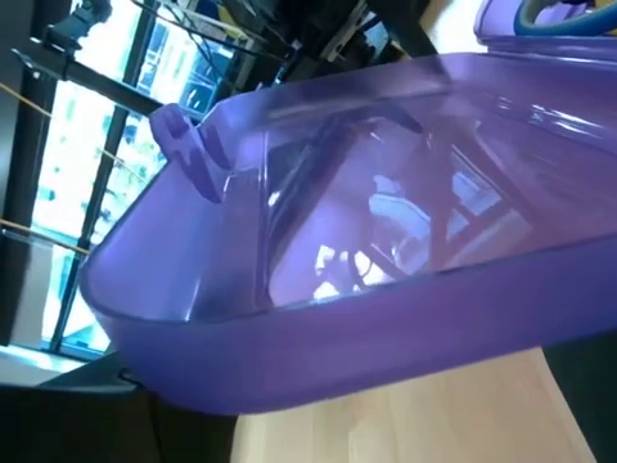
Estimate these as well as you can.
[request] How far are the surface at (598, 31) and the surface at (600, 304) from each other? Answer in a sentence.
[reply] A string stretched from the surface at (598, 31) to the surface at (600, 304) would measure 7.6 inches.
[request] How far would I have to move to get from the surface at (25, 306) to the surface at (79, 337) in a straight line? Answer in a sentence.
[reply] Measured in 3D, the distance from the surface at (25, 306) to the surface at (79, 337) is 21.0 inches.
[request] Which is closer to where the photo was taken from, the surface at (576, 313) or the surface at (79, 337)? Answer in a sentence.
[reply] Between the surface at (79, 337) and the surface at (576, 313), the nearer to the camera turns out to be the surface at (576, 313).
